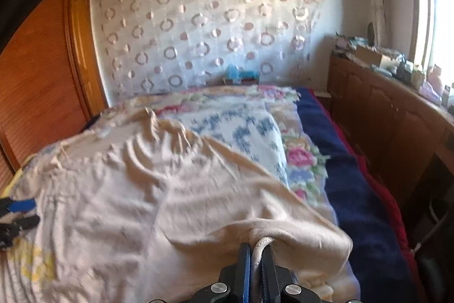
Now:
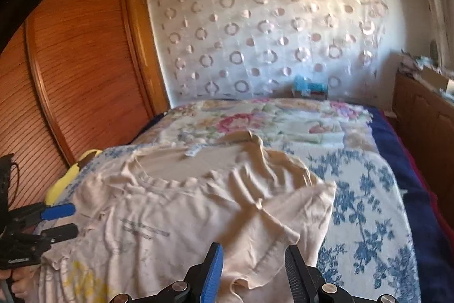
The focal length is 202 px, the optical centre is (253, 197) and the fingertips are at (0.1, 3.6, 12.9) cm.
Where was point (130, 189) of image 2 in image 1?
[55, 172]
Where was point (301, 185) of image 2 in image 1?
[176, 141]
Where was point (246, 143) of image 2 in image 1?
[144, 119]
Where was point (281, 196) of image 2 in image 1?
[159, 153]
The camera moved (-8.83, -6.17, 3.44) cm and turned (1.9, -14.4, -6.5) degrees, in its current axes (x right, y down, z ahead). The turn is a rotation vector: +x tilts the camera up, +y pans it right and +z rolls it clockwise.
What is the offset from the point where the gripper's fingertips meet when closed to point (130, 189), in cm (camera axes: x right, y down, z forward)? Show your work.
In image 1: (55, 172)
Lens distortion: too large to triangulate
Depth ≈ 28.6 cm
Right of the camera ≈ -20.1 cm
Down from the camera ≈ -1.3 cm
Offset = (right, down, depth) − fingertips = (-20.1, -1.3, 28.6) − (0.1, 3.6, 12.9) = (-20.2, -4.9, 15.7) cm
Between the fingers? no
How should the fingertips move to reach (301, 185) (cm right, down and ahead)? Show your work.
In image 1: (176, 141)
Lens distortion: too large to triangulate
Depth ≈ 24.0 cm
Right of the camera ≈ 5.9 cm
Down from the camera ≈ -1.5 cm
Offset = (right, down, depth) − fingertips = (5.9, -1.5, 24.0) − (0.1, 3.6, 12.9) = (5.8, -5.1, 11.1) cm
Between the fingers? no
